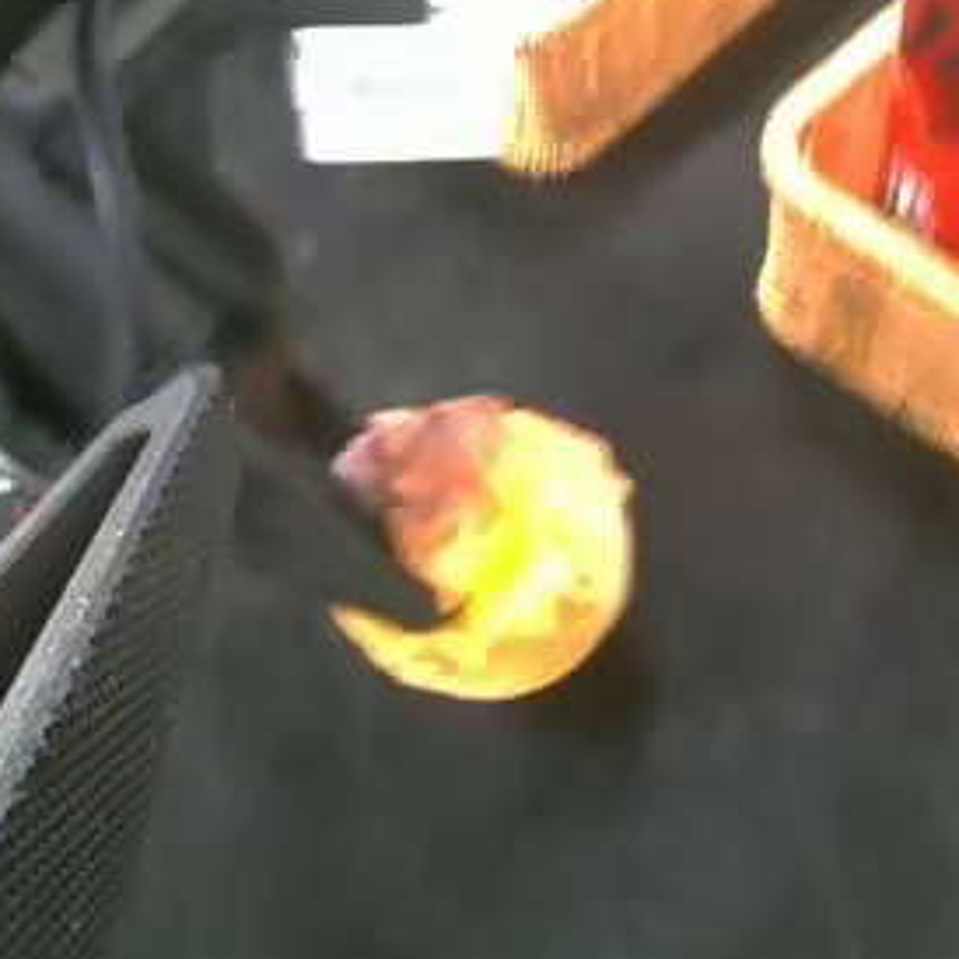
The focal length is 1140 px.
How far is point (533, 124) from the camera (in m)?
0.406
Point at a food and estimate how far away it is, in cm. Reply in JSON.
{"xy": [495, 488], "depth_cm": 26.8}
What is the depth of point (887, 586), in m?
0.329
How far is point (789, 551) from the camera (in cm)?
33.7
